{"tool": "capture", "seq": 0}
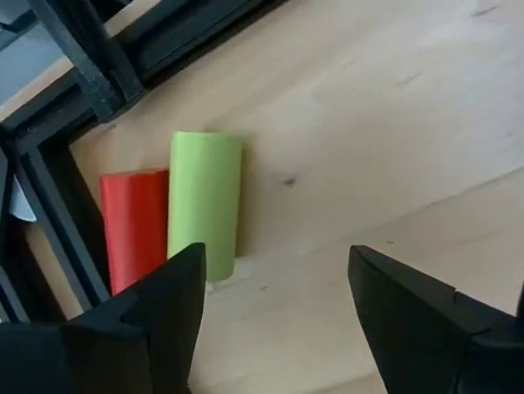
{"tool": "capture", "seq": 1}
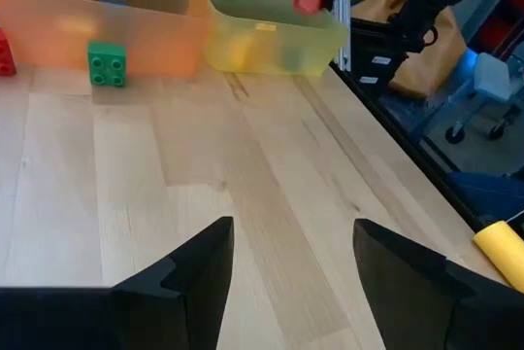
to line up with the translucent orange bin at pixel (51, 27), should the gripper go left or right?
left
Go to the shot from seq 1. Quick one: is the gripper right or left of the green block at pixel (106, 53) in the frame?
right
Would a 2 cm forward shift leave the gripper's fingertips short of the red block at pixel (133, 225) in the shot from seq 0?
yes
